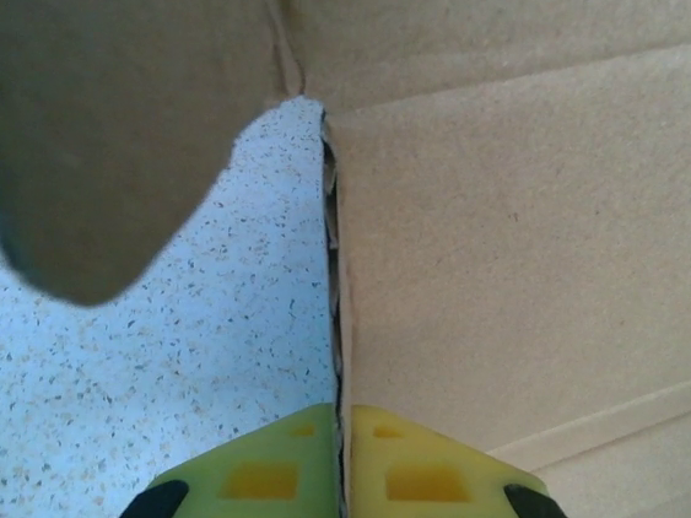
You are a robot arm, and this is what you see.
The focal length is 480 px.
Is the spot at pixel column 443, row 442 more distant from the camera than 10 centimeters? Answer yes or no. No.
